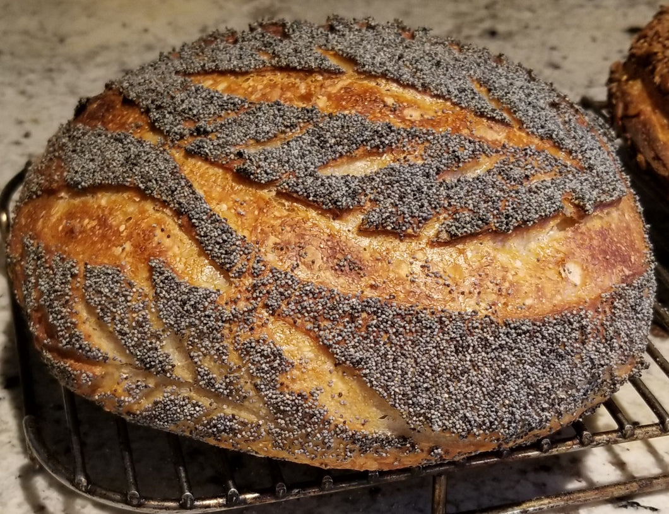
The bread loaf at (336, 246) is at a depth of 0.411 meters.
Seen from the camera, the point at (432, 132) lies at a depth of 0.434 meters.
The range from the camera to the point at (625, 217) is 0.458 meters.
The camera sees the point at (185, 149) at a depth of 0.433 meters.
The bread loaf at (336, 246) and the point at (185, 149) are 0.073 meters apart.
Looking through the camera, the point at (561, 272) is about 0.425 meters away.
